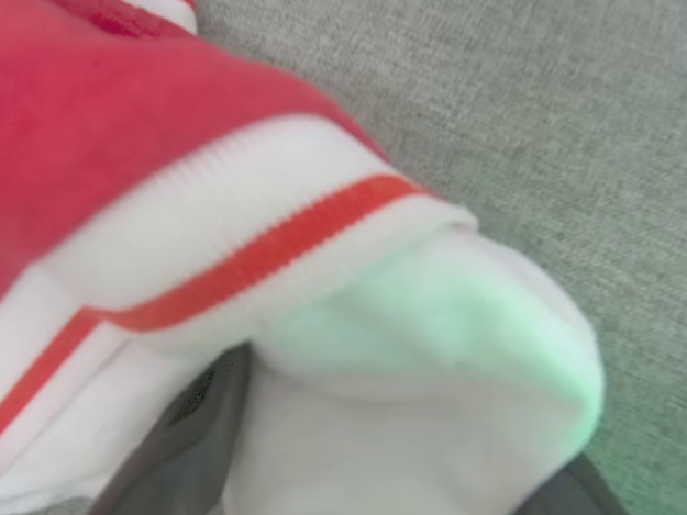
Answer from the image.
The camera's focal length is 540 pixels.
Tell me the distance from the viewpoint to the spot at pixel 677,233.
approx. 11 centimeters
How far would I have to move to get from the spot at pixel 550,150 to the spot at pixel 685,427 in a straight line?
approx. 6 centimeters
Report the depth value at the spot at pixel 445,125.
approx. 12 centimeters
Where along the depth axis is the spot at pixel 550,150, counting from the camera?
approx. 11 centimeters
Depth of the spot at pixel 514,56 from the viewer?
approx. 12 centimeters
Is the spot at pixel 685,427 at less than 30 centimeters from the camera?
yes
